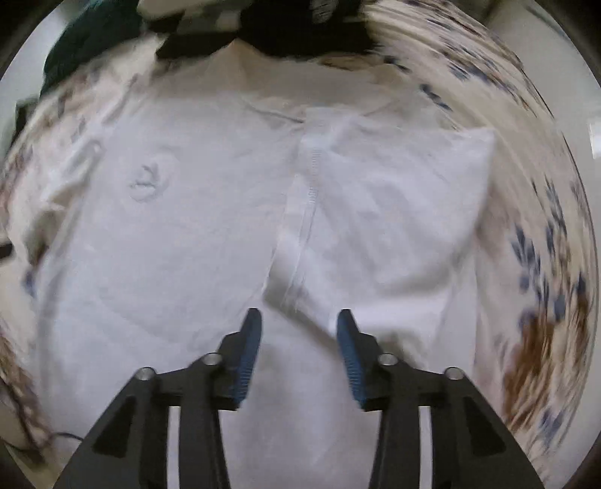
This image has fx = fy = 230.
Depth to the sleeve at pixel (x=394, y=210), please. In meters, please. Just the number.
0.124
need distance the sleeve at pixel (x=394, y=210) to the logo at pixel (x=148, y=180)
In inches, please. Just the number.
6.4
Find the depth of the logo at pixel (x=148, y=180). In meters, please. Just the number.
0.128
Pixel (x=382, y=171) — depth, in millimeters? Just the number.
135
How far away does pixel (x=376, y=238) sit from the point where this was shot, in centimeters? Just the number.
11.8
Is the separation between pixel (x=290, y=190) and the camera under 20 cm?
yes
